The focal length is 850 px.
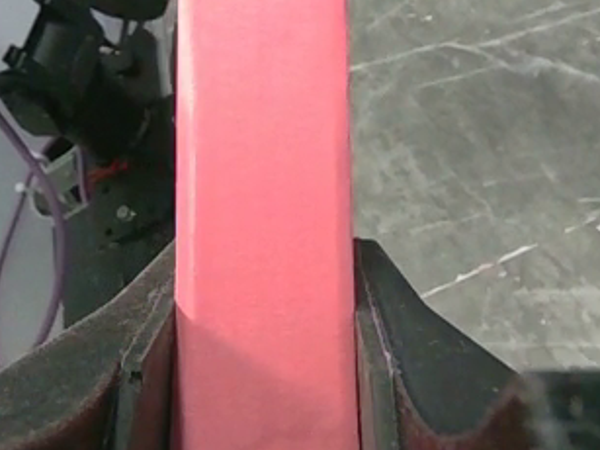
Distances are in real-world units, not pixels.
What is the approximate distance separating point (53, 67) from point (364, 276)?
49.2 cm

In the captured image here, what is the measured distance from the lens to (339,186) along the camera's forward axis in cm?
11.4

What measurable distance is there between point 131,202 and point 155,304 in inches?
21.43

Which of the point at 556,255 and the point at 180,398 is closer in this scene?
the point at 180,398

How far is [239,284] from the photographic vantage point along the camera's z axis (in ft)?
0.37

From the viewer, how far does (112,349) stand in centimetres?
9.3

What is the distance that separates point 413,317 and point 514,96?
0.45 metres

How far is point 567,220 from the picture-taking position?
1.551 feet

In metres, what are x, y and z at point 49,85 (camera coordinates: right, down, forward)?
(-0.168, -0.094, 0.566)

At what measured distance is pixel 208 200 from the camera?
11.3cm

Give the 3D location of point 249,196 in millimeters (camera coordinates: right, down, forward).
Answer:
(-7, -4, 113)

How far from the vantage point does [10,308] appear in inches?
26.70

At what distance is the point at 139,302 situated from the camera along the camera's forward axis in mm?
110

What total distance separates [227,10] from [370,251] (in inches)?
1.66

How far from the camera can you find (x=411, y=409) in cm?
7.4

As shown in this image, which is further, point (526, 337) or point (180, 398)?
point (526, 337)

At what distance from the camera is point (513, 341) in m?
0.46

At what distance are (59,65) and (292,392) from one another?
0.50 meters

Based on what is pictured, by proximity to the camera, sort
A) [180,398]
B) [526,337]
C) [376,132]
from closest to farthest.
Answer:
1. [180,398]
2. [526,337]
3. [376,132]

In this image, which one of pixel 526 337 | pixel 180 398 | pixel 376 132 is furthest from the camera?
pixel 376 132

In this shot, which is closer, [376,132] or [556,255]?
[556,255]

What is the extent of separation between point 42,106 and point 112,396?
528 millimetres

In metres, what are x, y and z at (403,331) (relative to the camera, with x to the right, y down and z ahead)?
(0.012, 0.012, 0.098)
